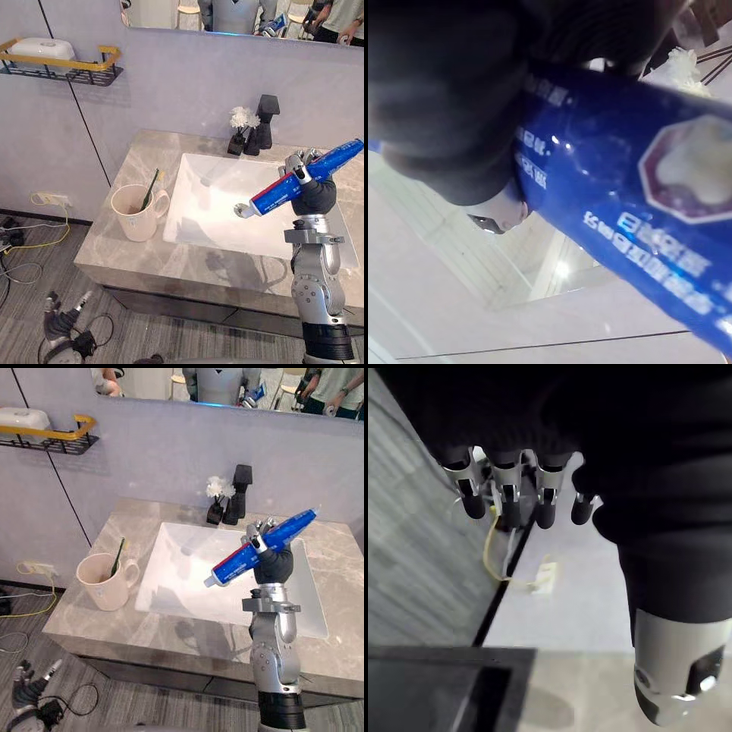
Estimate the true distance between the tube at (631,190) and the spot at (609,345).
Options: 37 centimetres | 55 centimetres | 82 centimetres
82 centimetres
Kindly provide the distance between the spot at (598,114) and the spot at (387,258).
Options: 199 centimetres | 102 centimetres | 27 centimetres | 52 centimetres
102 centimetres
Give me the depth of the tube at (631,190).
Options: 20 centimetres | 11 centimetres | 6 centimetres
6 centimetres
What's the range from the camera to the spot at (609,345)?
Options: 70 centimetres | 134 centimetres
70 centimetres
